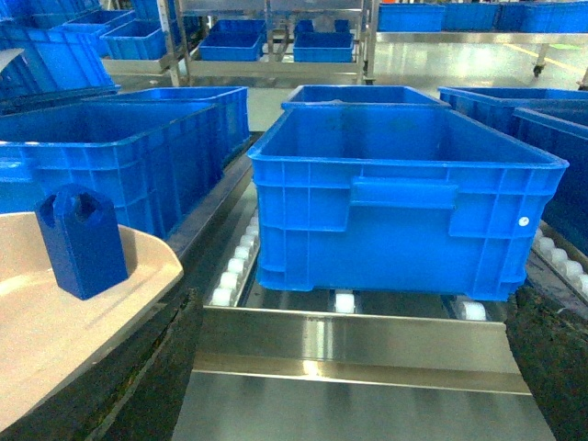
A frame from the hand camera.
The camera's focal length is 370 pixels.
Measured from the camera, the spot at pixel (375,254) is 40.8 centimeters away.
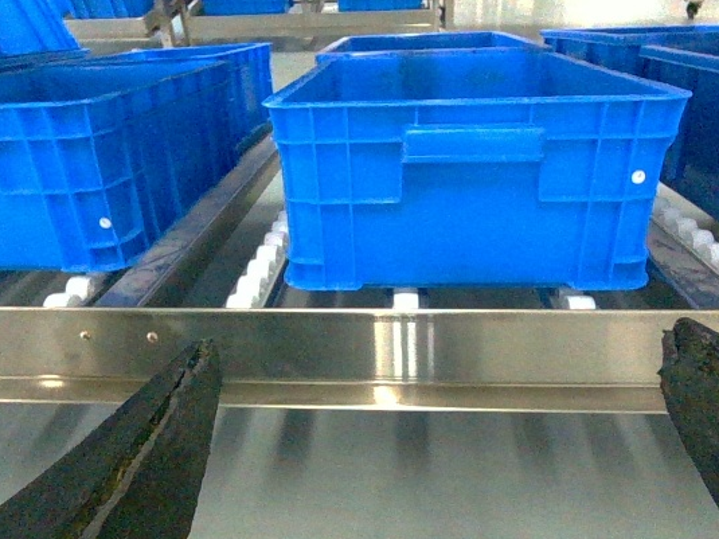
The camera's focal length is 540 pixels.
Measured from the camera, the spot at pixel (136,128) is 53.4 centimeters away.
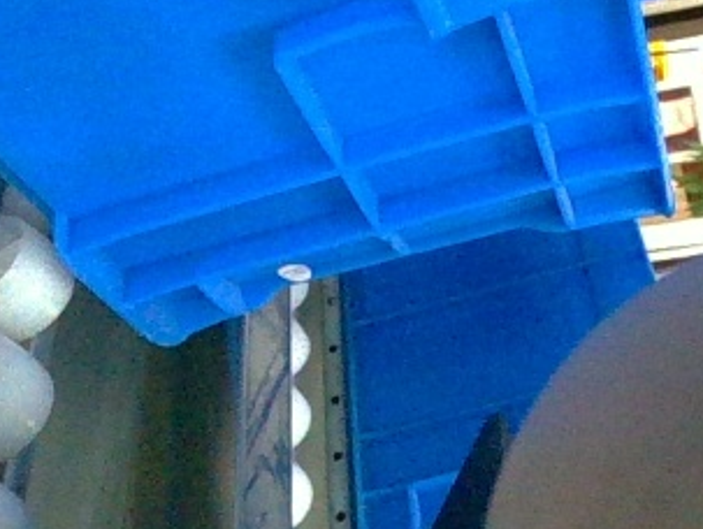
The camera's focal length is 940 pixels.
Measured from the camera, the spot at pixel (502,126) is 22.9 centimeters away.
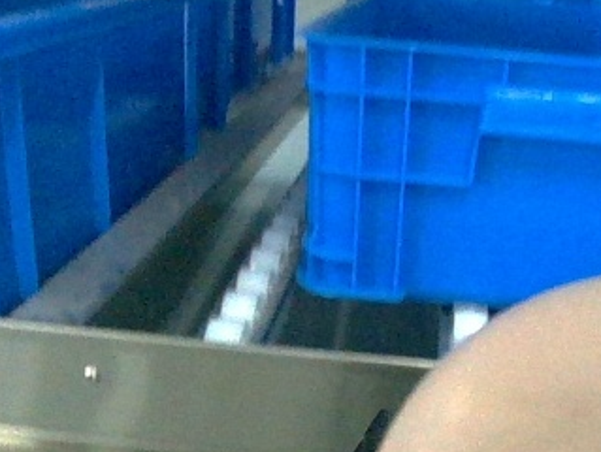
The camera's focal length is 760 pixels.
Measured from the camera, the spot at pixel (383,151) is 44.0 centimeters away.
